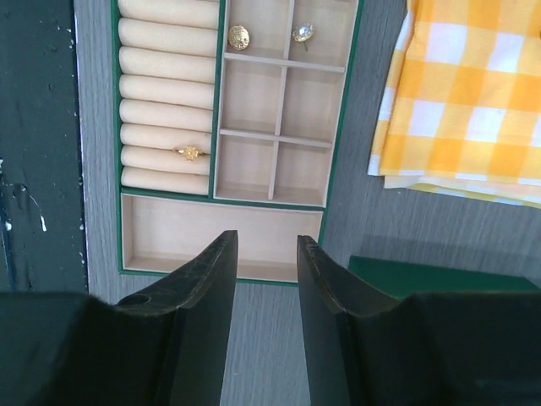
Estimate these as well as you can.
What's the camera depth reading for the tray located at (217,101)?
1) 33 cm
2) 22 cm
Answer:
2
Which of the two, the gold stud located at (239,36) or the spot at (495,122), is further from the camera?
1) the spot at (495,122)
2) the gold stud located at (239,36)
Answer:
1
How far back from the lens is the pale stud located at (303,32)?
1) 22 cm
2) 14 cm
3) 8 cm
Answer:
1
